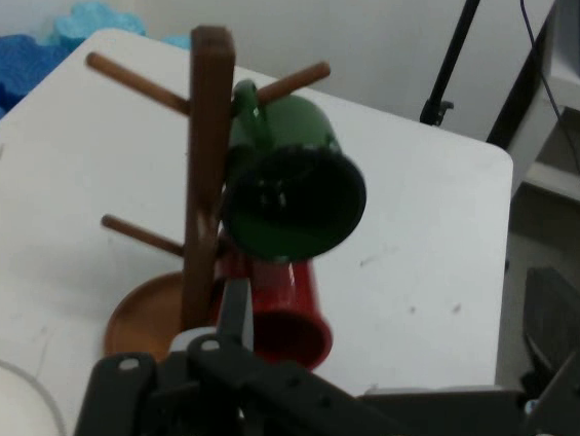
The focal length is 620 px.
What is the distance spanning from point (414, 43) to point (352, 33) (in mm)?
119

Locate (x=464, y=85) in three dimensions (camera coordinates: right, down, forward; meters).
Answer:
(0.337, -0.255, 1.213)

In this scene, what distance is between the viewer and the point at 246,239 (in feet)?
1.287

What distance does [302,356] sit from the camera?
50.3 centimetres

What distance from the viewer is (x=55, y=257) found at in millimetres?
595

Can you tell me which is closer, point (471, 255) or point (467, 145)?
point (471, 255)

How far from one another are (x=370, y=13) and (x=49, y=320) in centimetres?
86.1

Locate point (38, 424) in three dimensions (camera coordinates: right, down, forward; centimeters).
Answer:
(-19.1, 15.6, 47.2)

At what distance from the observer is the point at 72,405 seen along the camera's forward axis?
19.76 inches

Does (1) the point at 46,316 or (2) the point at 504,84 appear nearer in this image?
(1) the point at 46,316

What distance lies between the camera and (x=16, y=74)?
31.86 inches

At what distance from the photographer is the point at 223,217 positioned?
373 mm

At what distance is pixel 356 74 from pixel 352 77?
12 millimetres

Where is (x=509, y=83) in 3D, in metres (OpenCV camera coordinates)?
(0.416, -0.254, 1.193)

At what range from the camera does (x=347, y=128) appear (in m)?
0.801

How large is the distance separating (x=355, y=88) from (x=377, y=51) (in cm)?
9.7

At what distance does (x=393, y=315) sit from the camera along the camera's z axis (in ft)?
2.009

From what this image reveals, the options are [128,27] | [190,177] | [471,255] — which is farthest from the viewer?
[128,27]

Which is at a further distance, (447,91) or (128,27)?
(447,91)

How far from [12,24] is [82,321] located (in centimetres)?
55.2

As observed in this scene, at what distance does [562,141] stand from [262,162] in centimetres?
125.0

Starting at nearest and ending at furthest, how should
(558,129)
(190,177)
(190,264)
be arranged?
(190,177), (190,264), (558,129)

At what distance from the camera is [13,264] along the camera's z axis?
58.2cm
